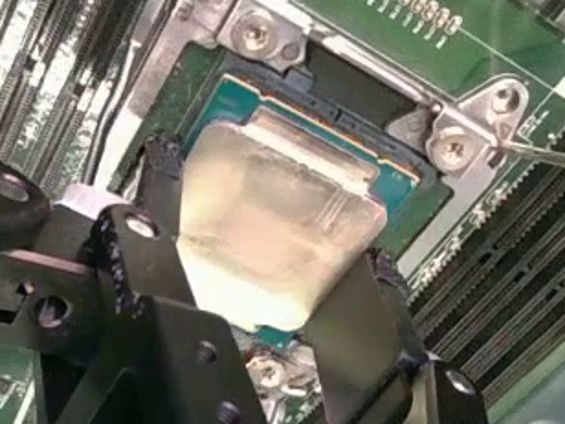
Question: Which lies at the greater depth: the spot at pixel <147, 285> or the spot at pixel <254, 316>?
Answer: spot at pixel <254, 316>

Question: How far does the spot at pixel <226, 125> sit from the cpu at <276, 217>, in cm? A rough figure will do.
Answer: 2

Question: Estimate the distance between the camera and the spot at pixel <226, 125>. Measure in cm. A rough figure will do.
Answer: 14

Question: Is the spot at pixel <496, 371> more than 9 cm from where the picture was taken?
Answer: yes

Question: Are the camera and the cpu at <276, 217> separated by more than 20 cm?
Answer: no

